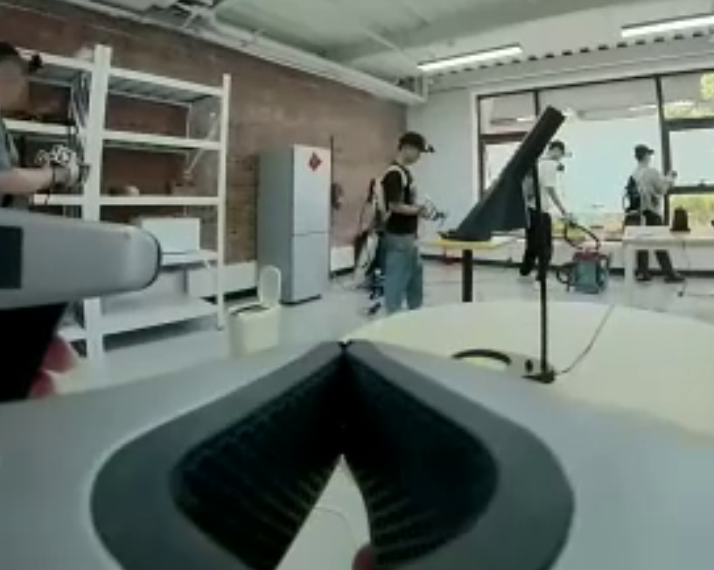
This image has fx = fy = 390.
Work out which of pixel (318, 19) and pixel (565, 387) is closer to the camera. pixel (565, 387)
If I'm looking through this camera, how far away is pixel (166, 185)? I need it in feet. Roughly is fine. 8 feet
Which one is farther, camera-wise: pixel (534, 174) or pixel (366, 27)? pixel (366, 27)
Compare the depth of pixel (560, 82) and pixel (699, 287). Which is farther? pixel (560, 82)
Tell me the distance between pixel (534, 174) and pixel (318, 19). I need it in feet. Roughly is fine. 11 feet
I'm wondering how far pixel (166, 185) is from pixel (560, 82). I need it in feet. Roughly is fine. 15 feet
